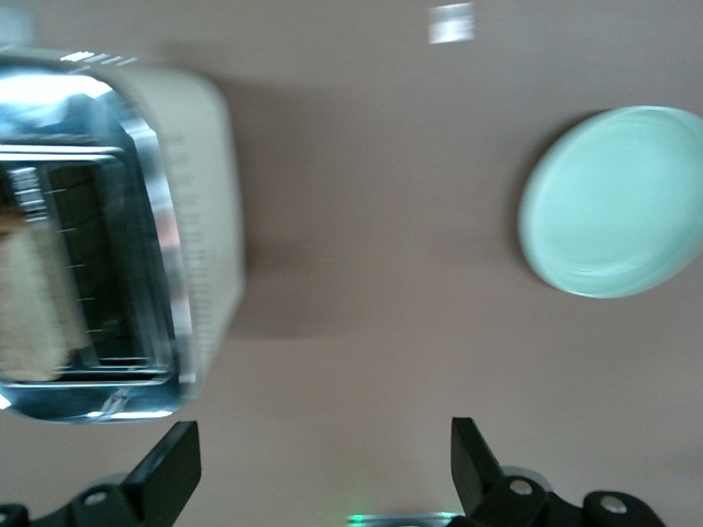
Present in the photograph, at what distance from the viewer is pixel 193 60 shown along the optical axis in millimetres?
379

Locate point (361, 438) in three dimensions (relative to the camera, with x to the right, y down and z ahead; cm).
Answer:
(0.9, 22.9, 56.9)

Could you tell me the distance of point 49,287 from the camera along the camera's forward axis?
0.865 feet

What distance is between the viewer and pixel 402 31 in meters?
0.376

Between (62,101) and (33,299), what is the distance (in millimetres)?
120

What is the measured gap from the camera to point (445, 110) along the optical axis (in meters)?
0.404

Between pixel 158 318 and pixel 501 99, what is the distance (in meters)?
0.353

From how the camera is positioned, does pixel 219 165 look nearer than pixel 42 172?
No

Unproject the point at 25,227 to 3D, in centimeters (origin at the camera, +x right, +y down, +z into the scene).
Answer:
(-19.3, -2.4, 24.7)

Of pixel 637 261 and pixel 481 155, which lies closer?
pixel 481 155

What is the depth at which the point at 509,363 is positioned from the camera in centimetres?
52.7

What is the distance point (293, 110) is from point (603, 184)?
12.56 inches

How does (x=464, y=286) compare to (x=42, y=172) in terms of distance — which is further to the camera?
(x=464, y=286)

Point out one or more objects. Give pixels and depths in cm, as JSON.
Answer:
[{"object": "mint-green plate", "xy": [615, 203], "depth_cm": 44.0}]

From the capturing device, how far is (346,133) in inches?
16.12

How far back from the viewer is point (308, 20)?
14.55 inches

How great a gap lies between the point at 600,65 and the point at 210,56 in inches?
14.09

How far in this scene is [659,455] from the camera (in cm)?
60.1
